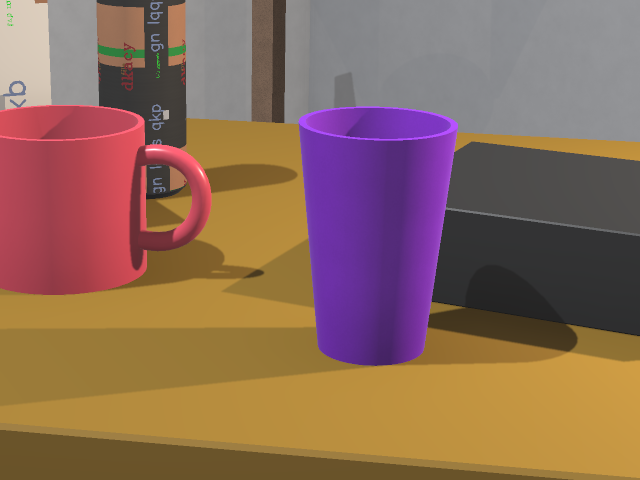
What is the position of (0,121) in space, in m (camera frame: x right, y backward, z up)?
(-0.165, -0.717, 0.061)

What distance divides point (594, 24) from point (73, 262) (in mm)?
3149

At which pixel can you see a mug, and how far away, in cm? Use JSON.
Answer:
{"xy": [83, 199], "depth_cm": 66.8}

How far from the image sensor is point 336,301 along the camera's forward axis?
593mm

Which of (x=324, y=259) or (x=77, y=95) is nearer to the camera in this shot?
(x=324, y=259)

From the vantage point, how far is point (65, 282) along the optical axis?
67.7 cm

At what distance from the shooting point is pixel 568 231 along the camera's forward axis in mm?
640

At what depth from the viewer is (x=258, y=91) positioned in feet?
11.38

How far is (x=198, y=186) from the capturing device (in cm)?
68.5

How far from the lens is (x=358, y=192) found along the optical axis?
0.57 metres

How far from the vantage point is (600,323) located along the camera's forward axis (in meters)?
0.65

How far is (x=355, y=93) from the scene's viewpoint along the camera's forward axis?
4376mm

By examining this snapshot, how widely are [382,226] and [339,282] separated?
3.3 cm

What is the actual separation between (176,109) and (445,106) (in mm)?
3308

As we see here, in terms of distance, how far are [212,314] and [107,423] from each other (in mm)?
128

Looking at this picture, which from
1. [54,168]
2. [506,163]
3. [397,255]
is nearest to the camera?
[397,255]

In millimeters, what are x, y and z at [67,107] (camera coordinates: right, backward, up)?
(-133, -734, 70)

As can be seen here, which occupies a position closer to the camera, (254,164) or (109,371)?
(109,371)
